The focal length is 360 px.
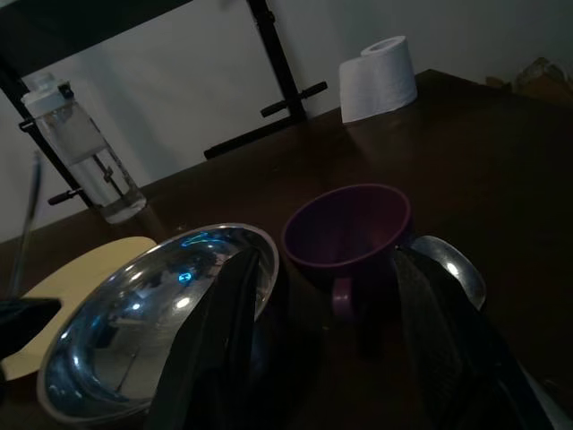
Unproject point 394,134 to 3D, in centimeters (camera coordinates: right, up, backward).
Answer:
(14.5, 10.5, -49.4)

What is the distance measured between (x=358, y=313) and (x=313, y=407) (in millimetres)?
58

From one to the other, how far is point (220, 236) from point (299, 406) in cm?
14.1

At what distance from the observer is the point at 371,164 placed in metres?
0.448

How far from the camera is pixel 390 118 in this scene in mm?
542

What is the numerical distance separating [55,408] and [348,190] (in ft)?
0.760

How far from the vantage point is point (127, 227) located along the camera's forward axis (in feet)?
1.858

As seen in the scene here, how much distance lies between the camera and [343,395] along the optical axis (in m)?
0.206

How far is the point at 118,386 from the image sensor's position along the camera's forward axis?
0.800 feet

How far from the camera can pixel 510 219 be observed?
277 mm

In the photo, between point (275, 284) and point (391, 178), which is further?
point (391, 178)

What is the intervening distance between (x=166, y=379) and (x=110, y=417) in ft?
0.564

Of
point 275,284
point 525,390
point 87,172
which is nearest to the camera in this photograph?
point 525,390

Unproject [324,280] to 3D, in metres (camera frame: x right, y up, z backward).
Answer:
(0.023, -0.042, -0.227)

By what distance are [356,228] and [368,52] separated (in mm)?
369

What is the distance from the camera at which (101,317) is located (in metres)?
0.272

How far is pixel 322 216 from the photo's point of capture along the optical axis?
284 millimetres

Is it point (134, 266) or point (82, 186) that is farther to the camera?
point (82, 186)

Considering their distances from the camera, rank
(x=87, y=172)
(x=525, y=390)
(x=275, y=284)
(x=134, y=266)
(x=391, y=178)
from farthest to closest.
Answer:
(x=87, y=172) → (x=391, y=178) → (x=134, y=266) → (x=275, y=284) → (x=525, y=390)

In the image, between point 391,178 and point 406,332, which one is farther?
point 391,178

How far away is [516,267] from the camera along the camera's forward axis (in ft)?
0.783

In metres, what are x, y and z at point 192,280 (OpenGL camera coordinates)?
(-0.076, -0.055, -0.295)

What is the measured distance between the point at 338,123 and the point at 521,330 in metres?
0.465
